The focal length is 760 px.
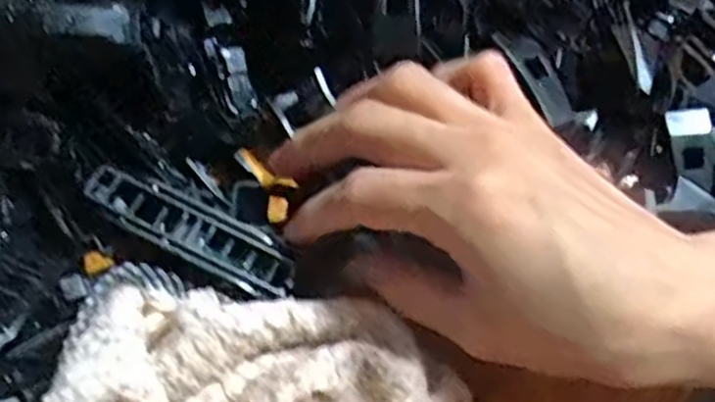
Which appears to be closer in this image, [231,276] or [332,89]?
[231,276]

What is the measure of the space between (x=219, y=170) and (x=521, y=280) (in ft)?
0.477

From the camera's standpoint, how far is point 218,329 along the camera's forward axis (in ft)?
0.769

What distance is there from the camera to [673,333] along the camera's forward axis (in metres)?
0.207

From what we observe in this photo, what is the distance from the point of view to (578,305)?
0.673 feet

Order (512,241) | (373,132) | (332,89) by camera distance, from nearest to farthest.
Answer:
(512,241)
(373,132)
(332,89)

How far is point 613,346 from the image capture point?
8.22 inches

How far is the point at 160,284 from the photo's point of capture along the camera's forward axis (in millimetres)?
256

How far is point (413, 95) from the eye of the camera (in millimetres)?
240

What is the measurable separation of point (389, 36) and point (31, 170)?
0.134 meters

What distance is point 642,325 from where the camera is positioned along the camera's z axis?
0.206m

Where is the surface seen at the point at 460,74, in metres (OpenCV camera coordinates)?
(0.035, -0.043, 0.255)

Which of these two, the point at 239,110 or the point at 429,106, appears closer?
the point at 429,106

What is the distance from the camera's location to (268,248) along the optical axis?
258 mm

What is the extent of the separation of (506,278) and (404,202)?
36 mm

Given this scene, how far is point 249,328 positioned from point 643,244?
120 mm

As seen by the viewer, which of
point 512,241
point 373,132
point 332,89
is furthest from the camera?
point 332,89

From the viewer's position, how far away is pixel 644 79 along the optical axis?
0.293m

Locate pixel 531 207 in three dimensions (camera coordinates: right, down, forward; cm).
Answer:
(4.7, 0.2, 20.6)

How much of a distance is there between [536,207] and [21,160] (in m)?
0.174

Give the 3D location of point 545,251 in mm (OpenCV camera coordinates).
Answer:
(50, 13, 204)

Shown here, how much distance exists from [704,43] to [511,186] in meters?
0.172

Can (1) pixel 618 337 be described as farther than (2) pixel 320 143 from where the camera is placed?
No
